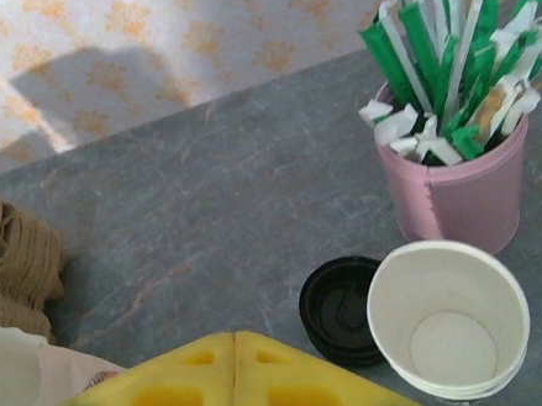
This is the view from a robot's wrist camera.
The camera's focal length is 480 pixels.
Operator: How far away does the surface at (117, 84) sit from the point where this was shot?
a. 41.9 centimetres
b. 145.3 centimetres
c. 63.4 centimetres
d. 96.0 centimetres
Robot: c
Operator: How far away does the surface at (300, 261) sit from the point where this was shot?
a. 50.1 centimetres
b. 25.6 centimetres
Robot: a
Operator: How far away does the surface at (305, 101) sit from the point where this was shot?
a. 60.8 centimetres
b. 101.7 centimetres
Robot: a
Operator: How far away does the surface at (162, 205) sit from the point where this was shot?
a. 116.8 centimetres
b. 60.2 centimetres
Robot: b
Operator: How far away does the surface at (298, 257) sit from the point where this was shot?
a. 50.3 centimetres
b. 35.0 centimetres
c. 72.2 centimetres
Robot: a
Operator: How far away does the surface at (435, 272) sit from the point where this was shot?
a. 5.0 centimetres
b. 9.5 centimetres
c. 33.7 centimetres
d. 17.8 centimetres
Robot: c
